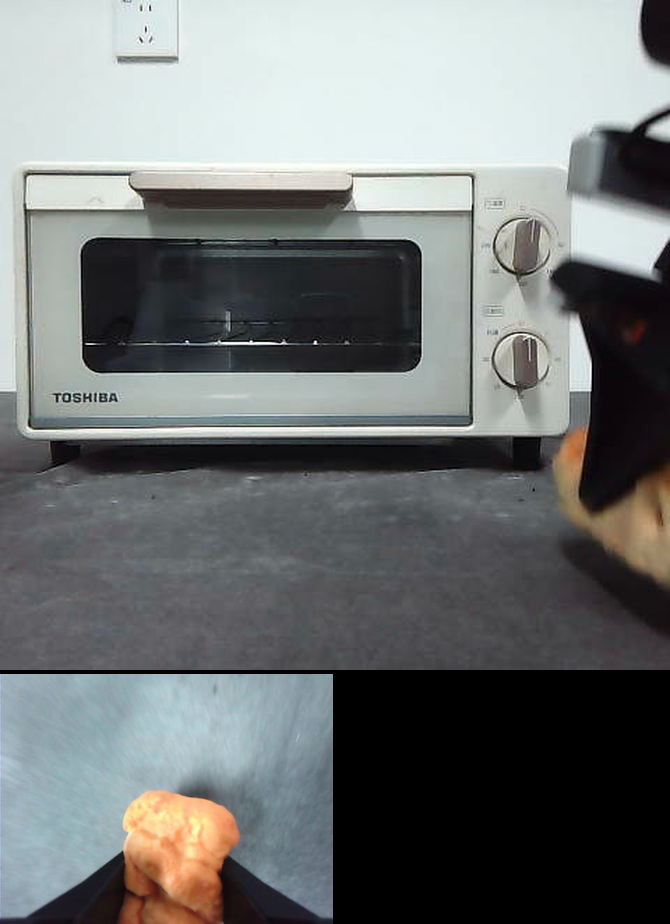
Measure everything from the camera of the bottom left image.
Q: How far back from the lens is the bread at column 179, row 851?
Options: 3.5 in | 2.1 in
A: 3.5 in
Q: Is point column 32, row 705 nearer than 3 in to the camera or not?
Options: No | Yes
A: No
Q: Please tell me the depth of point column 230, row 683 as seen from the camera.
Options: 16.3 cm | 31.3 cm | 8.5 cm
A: 16.3 cm
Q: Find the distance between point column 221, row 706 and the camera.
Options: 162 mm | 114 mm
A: 162 mm
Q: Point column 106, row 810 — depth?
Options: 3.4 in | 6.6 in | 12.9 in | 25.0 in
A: 6.6 in
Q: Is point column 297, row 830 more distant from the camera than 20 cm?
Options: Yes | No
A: No
